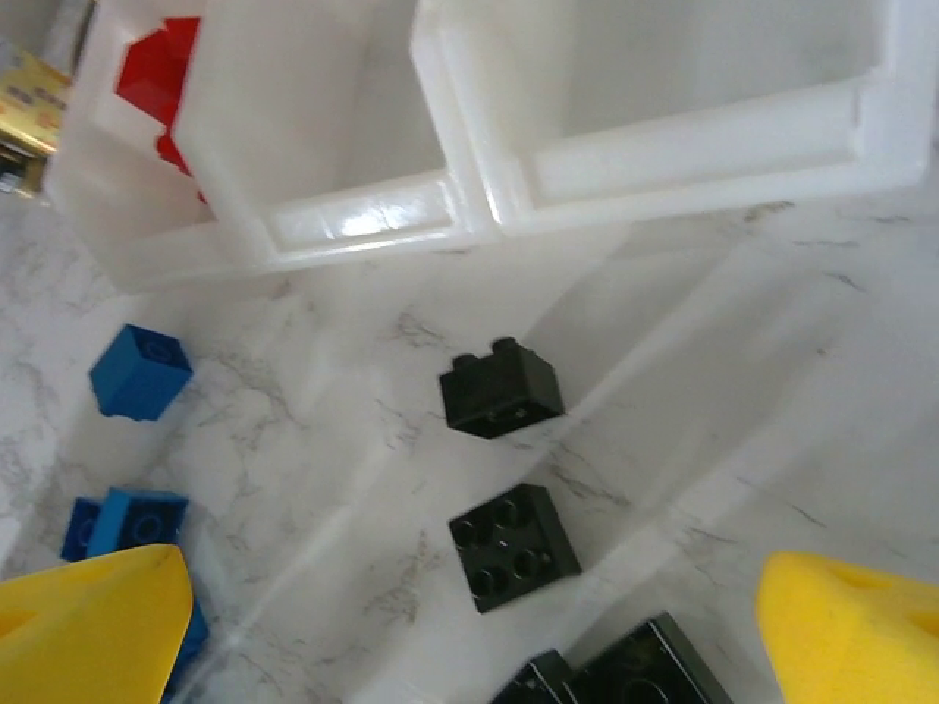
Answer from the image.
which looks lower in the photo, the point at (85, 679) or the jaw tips The point at (85, 679).
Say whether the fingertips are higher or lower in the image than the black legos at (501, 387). Lower.
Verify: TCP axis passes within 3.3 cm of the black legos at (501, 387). Yes.
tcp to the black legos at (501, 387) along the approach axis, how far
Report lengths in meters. 0.094 m.
